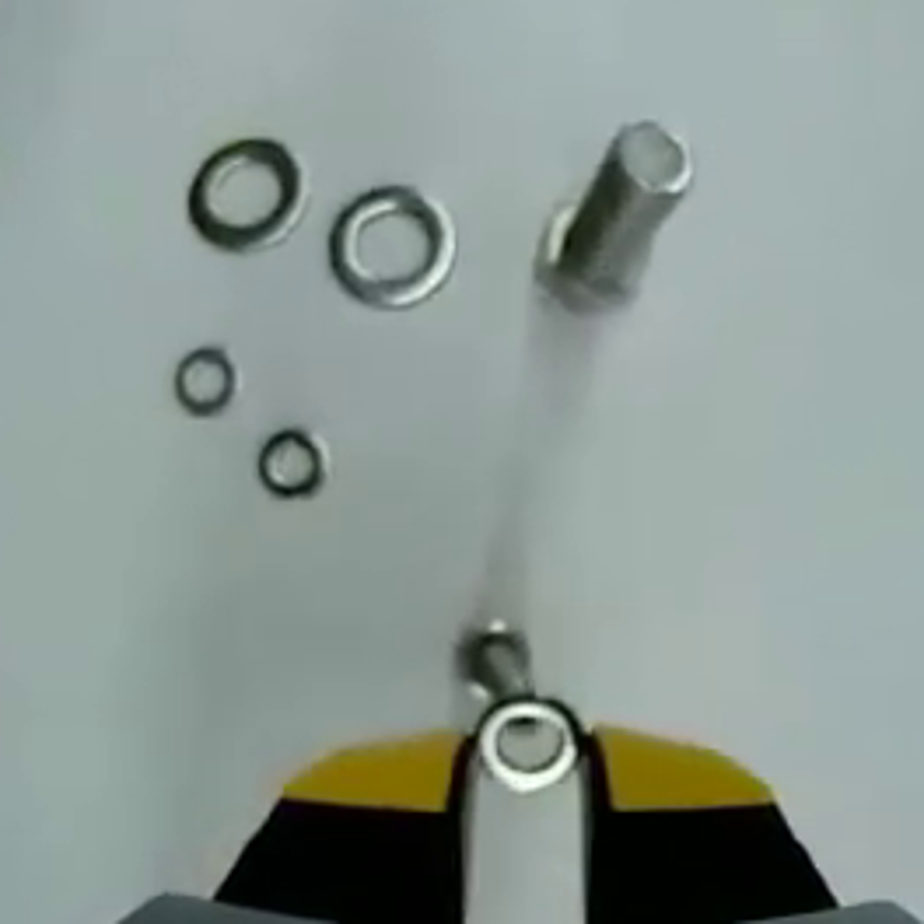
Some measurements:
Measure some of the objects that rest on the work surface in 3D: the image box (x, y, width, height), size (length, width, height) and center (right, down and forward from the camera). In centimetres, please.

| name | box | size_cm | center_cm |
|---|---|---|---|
| small metal bolt | [539, 122, 154, 190] | [2.7, 2.2, 6.7] | [3.6, -5.6, 17.1] |

